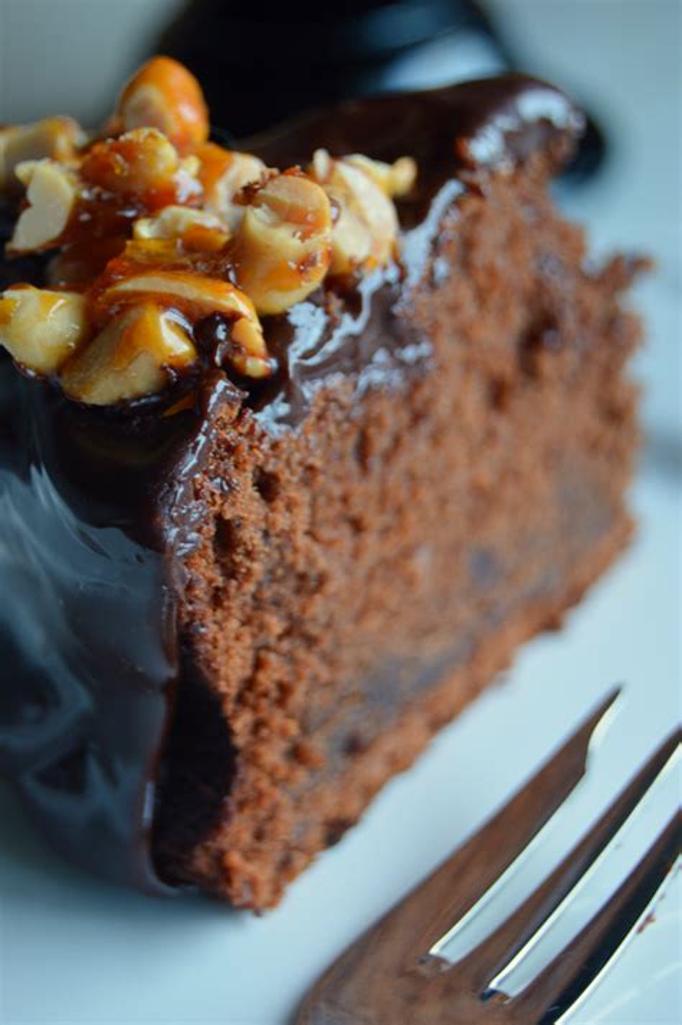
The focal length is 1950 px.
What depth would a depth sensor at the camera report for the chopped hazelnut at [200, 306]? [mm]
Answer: 167 millimeters.
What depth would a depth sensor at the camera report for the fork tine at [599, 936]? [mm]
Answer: 178 millimeters.
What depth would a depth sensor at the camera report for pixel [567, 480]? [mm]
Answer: 235 millimeters.
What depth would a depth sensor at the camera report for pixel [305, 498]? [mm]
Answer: 184 millimeters.
